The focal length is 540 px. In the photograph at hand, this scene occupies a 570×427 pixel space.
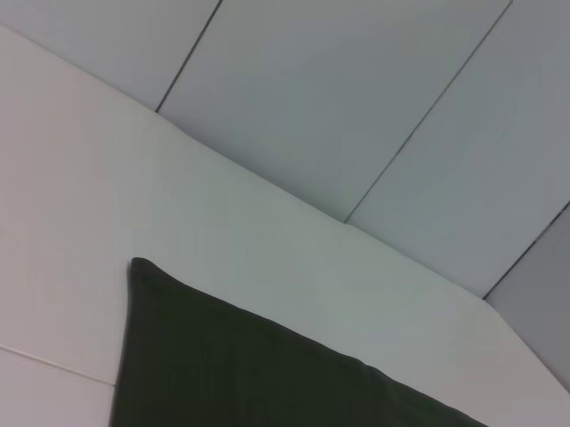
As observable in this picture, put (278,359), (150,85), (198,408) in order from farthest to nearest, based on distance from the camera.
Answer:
(150,85) > (278,359) > (198,408)

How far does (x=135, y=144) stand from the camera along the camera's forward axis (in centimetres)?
67.8

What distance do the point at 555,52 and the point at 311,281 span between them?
24.13 inches

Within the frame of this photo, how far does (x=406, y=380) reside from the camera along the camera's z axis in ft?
1.870

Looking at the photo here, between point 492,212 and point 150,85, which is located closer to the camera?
point 150,85

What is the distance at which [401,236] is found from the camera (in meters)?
1.029

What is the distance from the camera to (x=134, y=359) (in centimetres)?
34.3

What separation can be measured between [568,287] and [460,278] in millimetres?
192

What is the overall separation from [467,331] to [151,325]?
0.635 meters

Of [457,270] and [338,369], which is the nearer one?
[338,369]

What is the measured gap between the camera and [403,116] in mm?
913

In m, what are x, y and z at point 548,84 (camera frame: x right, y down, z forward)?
(0.461, -0.229, 0.939)

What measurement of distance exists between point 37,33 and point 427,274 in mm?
763

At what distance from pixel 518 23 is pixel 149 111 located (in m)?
0.603

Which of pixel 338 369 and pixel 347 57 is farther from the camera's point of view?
pixel 347 57

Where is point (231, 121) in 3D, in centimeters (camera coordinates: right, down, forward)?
(-7.6, -15.4, 86.7)

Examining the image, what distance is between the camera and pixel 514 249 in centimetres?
110.2

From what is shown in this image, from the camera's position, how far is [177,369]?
35.9 centimetres

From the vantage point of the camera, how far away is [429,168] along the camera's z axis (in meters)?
0.971

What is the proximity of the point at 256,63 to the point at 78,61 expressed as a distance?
0.258 meters

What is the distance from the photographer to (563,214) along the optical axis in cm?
107.4

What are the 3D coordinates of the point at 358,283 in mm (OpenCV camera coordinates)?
(109, 91, 744)

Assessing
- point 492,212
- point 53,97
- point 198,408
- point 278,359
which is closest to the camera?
point 198,408
